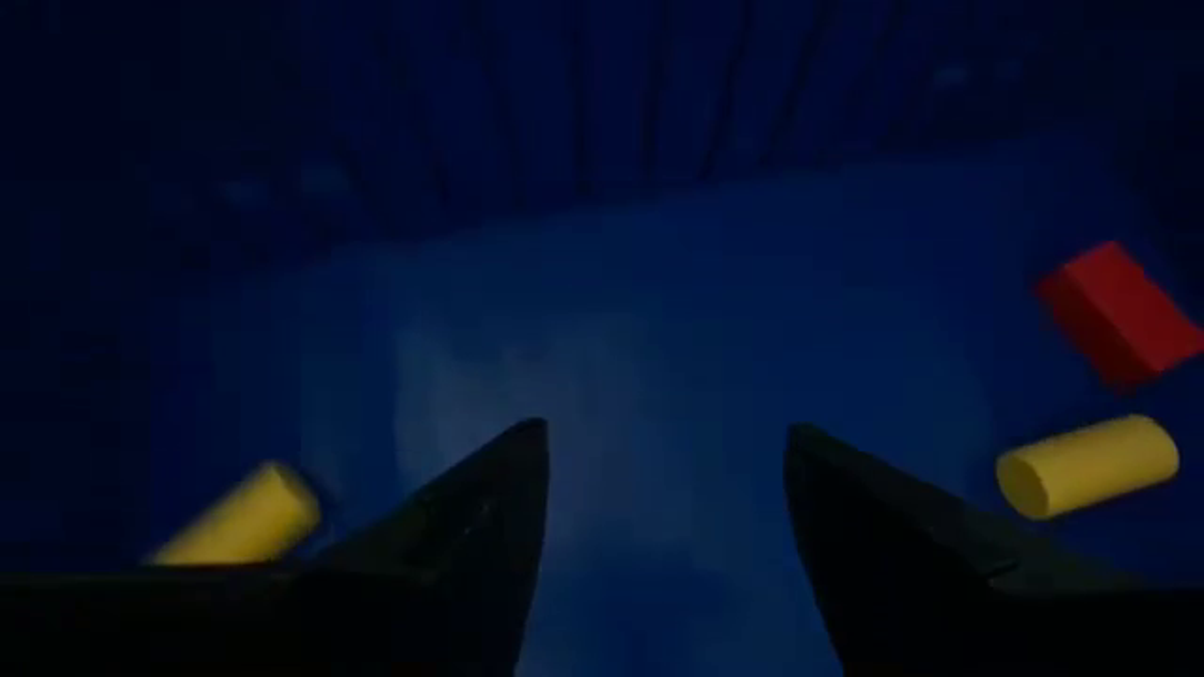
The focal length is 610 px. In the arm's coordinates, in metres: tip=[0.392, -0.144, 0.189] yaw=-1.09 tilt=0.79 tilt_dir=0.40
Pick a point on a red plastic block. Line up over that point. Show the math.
Red plastic block: at (1120, 311)
Going straight down, the gripper lands at: (603, 542)
Offset right in the picture ≈ 0.231 m
Offset up in the picture ≈ 0.096 m
Picture right, in the arm's axes = (cos(yaw), sin(yaw)) = (cos(-1.09), sin(-1.09)) = (0.462, -0.887)
Picture up, in the arm's axes = (-sin(yaw), cos(yaw)) = (0.887, 0.462)
Move = offset right · picture right + offset up · picture up = 0.231 · (0.462, -0.887) + 0.096 · (0.887, 0.462) = (0.192, -0.161) m
Target = tip + move = (0.392, -0.144) + (0.192, -0.161) = (0.584, -0.305) m
Distance to move = √(0.192² + (-0.161)²) = 0.251 m
Lined up to begin with (within 0.02 m)? 0.251 ≥ 0.02, so no
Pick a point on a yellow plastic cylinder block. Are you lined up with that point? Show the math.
Yellow plastic cylinder block: at (1090, 463)
Going straight down, the gripper lands at: (603, 542)
Offset right in the picture ≈ 0.200 m
Offset up in the picture ≈ 0.028 m
Picture right, in the arm's axes = (cos(yaw), sin(yaw)) = (cos(-1.09), sin(-1.09)) = (0.462, -0.887)
Picture up, in the arm's axes = (-sin(yaw), cos(yaw)) = (0.887, 0.462)
Move = offset right · picture right + offset up · picture up = 0.200 · (0.462, -0.887) + 0.028 · (0.887, 0.462) = (0.117, -0.164) m
Target = tip + move = (0.392, -0.144) + (0.117, -0.164) = (0.509, -0.308) m
Distance to move = √(0.117² + (-0.164)²) = 0.201 m
Lined up (within 0.02 m)? 0.201 ≥ 0.02, so no
